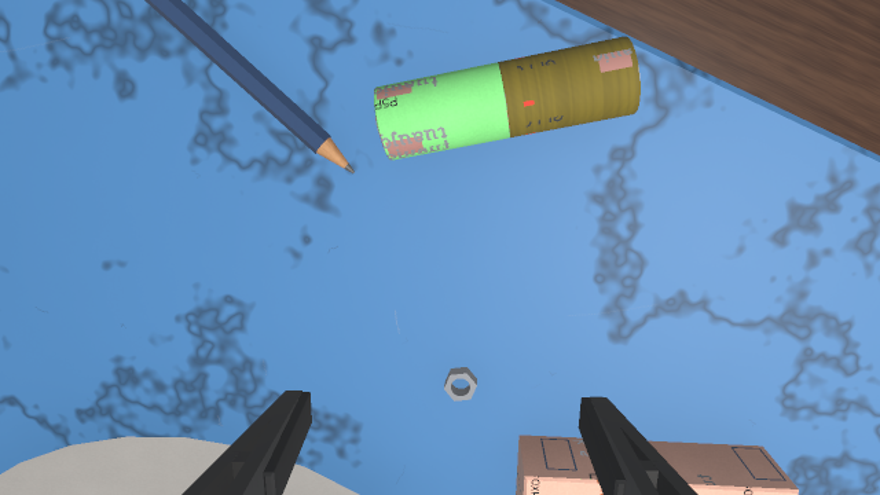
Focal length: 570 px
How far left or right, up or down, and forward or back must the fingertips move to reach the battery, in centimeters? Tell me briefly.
You'd move 1.6 centimeters to the right, 6.8 centimeters up and 4.0 centimeters forward.
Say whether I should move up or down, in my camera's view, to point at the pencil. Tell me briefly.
Go up to aim at the pencil.
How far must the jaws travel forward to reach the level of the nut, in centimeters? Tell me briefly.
Around 5.6 centimeters forward.
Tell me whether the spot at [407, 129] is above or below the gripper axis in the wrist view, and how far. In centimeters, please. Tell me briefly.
6.0 centimeters up in the tool frame.
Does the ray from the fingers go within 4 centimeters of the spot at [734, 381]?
No.
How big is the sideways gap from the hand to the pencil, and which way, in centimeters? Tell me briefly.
Close to 5.8 centimeters to the left.
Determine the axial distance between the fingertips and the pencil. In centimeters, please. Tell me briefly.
Approx. 5.7 centimeters.
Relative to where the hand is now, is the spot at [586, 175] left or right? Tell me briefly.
For the spot at [586, 175], it's right.
